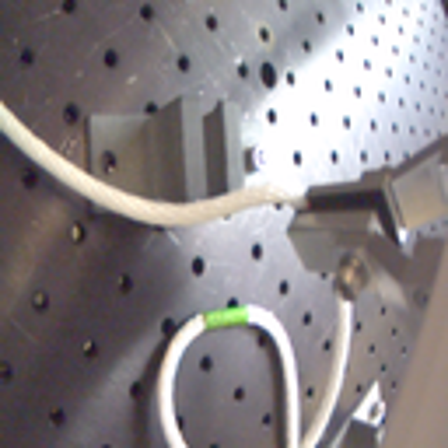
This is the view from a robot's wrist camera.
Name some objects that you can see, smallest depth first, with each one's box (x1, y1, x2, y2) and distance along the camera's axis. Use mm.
- white cable loop: [0, 102, 304, 228], 125 mm
- gray metal bracket: [88, 98, 245, 203], 128 mm
- white cable loop: [158, 304, 301, 448], 145 mm

